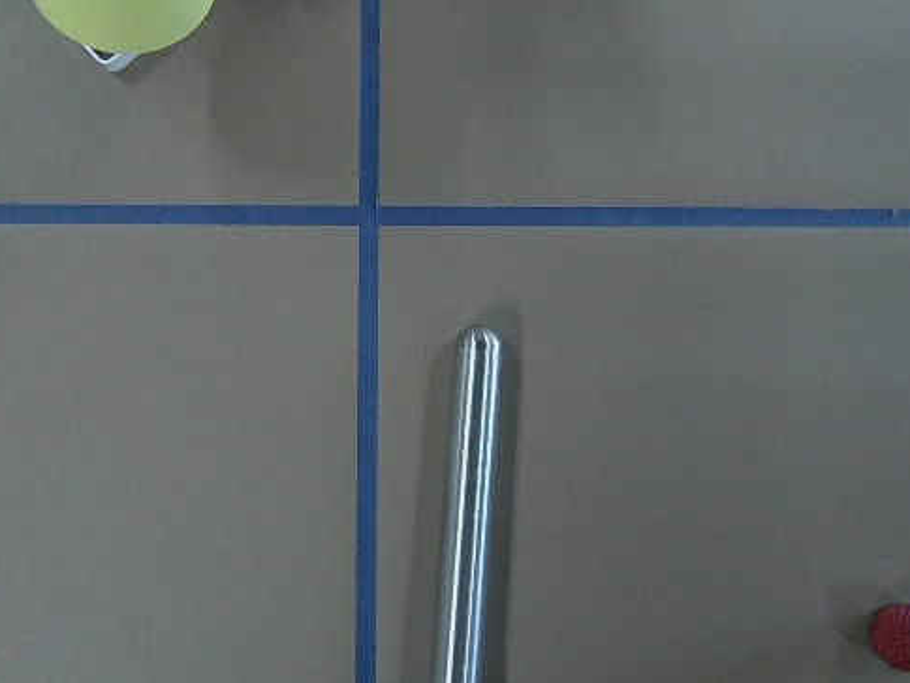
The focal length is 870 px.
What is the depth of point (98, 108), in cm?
43.6
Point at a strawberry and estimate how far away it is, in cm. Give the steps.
Pixel: (903, 636)
Endpoints: (905, 603), (905, 670)
Apparent size = 670 - 603 = 67 px
Real size ~ 3.0 cm
Depth = focal length * real size / apparent size = 870 * 3.0 / 67 = 39.0 cm
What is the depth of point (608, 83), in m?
0.44
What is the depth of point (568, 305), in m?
0.43
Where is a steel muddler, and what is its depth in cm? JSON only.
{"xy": [469, 533], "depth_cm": 40.9}
